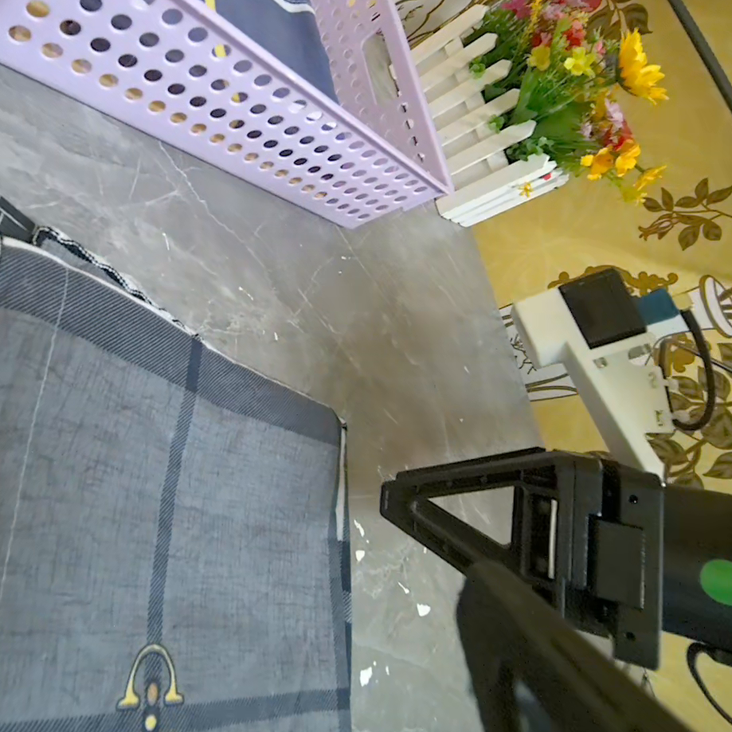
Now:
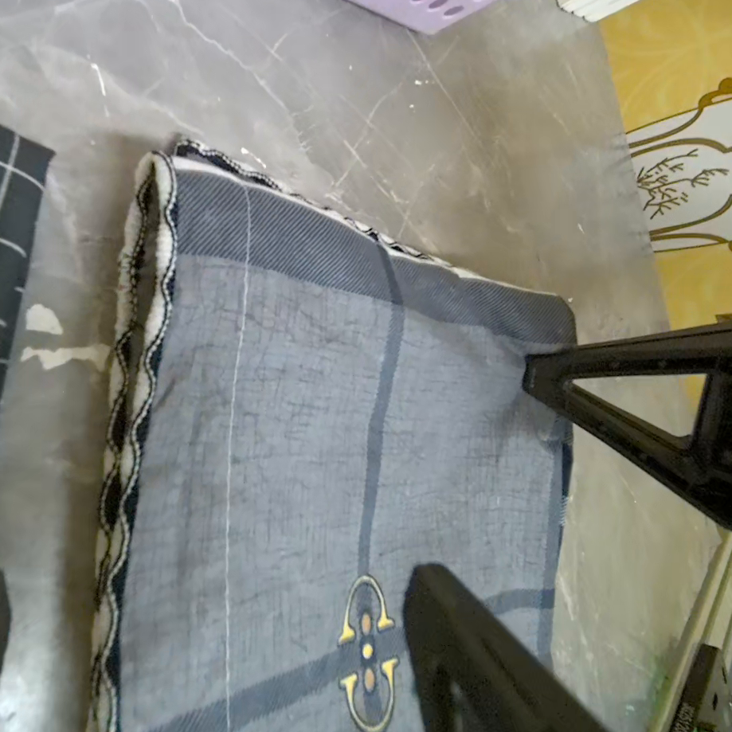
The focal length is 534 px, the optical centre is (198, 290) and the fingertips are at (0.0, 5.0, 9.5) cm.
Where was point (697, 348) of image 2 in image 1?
[508, 464]
